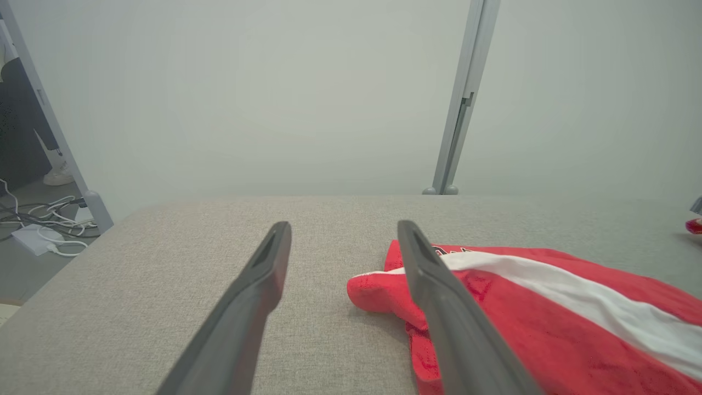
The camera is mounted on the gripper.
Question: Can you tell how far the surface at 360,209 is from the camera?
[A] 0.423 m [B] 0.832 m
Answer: [A] 0.423 m

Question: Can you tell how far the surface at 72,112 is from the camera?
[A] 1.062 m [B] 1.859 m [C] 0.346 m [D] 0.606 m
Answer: [D] 0.606 m

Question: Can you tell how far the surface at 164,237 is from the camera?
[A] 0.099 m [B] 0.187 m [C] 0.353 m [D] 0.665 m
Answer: [C] 0.353 m

